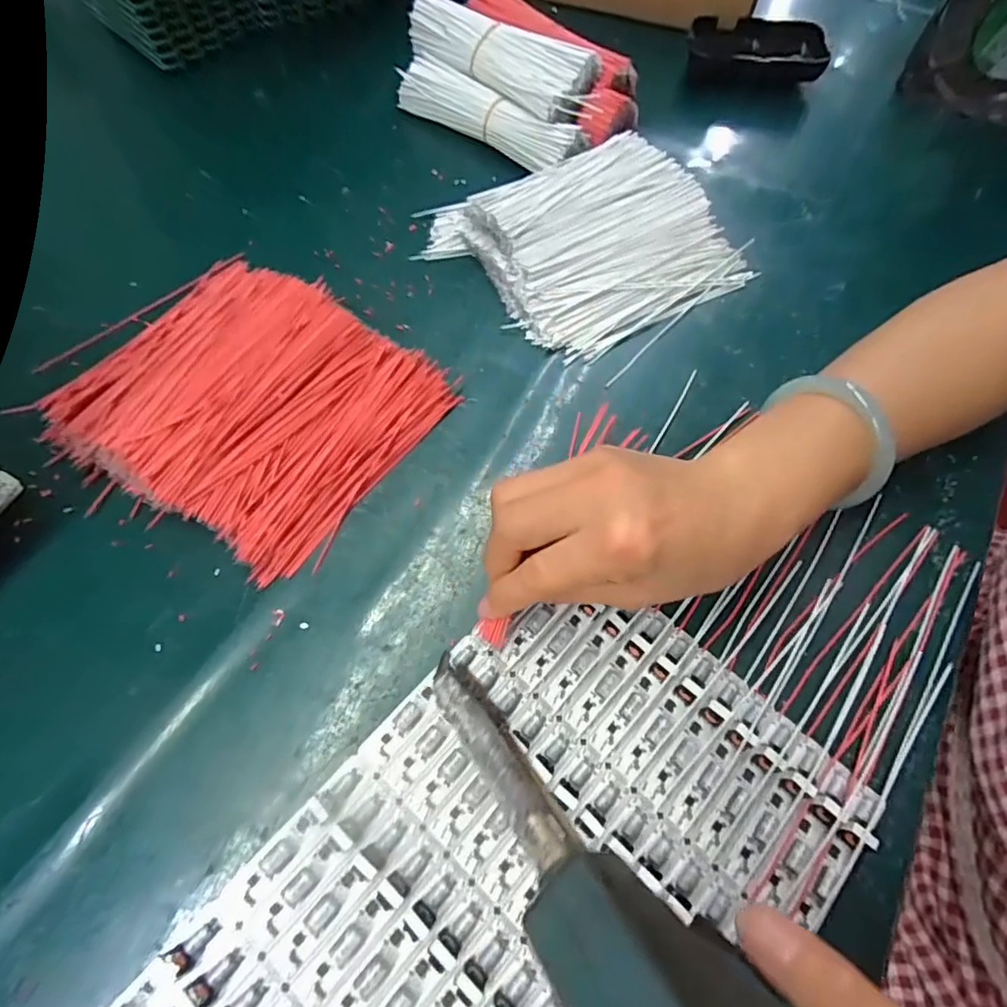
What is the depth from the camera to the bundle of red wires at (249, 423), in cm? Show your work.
Edge pixels: (341, 304), (149, 505)
Real size parallel to the image plane ≈ 15.7 cm
Apparent size = √((341 − 149)² + (505 − 304)²) = 278 px
Focal length ≈ 560 px
Depth = focal length × real size / apparent size = 560 × 15.7 / 278 = 31.6 cm
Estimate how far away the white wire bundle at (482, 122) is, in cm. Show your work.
Edge pixels: (397, 72), (577, 153)
Real size parallel to the image plane ≈ 14.8 cm
Apparent size = √((577 − 397)² + (153 − 72)²) = 197 px
Depth = focal length × real size / apparent size = 560 × 14.8 / 197 = 42.1 cm
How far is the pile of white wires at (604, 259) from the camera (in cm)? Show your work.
Edge pixels: (412, 257), (672, 157)
Real size parallel to the image plane ≈ 18.7 cm
Apparent size = √((672 − 412)² + (257 − 157)²) = 279 px
Depth = focal length × real size / apparent size = 560 × 18.7 / 279 = 37.5 cm
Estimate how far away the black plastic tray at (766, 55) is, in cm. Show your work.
Edge pixels: (687, 48), (830, 54)
Real size parallel to the image plane ≈ 11.6 cm
Apparent size = √((830 − 687)² + (54 − 48)²) = 143 px
Depth = focal length × real size / apparent size = 560 × 11.6 / 143 = 45.4 cm
